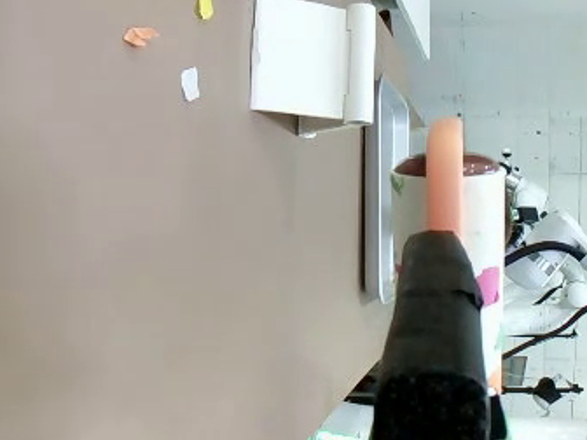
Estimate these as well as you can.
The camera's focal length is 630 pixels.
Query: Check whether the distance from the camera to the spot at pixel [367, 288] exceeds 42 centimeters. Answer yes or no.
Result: Yes
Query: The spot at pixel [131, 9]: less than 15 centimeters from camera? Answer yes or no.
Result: No
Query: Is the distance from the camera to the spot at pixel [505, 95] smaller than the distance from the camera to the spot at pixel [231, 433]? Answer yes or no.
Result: No
